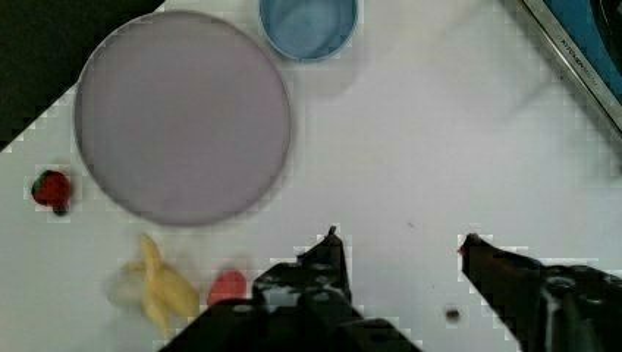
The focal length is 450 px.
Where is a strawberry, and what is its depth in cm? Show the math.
Location: (52, 189)
Edges: (45, 206), (64, 173)
Size in the image = sqrt((64 - 45)**2 + (206 - 173)**2) = 38 px
Physical size ~ 4.3 cm
Distance from the camera = focal length * physical size / size in the image = 450 * 4.3 / 38 = 50.9 cm
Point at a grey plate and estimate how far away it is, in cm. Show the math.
Location: (184, 113)
Edges: (74, 118), (291, 118)
Size in the image = 291 - 74 = 217 px
Physical size ~ 23.8 cm
Distance from the camera = focal length * physical size / size in the image = 450 * 23.8 / 217 = 49.4 cm
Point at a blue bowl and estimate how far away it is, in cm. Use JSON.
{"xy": [308, 25], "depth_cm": 53.5}
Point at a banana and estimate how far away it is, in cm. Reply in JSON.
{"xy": [157, 286], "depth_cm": 51.8}
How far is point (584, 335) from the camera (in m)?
0.10
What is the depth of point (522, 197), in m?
0.53
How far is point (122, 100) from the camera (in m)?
0.51
